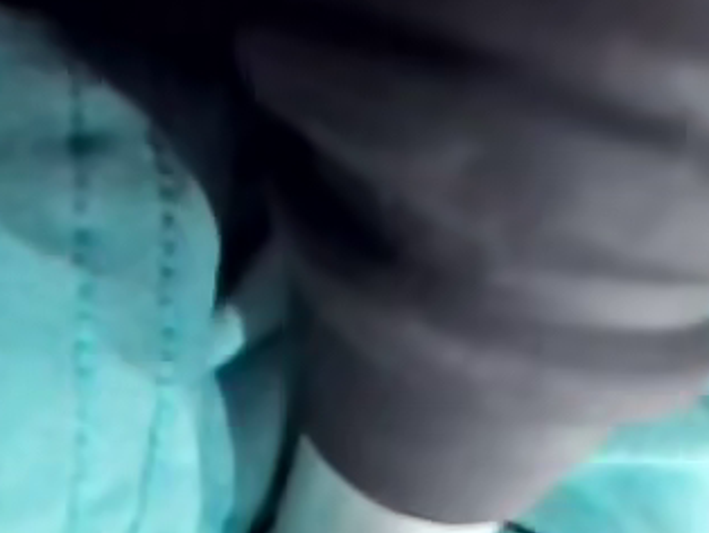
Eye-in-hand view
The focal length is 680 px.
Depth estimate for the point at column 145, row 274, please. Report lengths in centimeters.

7.4

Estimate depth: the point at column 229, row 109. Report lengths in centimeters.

7.7

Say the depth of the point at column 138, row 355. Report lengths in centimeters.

7.3

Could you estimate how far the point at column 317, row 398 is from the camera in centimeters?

7.3

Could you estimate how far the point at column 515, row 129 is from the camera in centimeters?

5.4

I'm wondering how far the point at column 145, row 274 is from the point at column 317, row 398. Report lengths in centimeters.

2.3

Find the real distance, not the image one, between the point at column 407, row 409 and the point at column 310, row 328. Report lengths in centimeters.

1.4

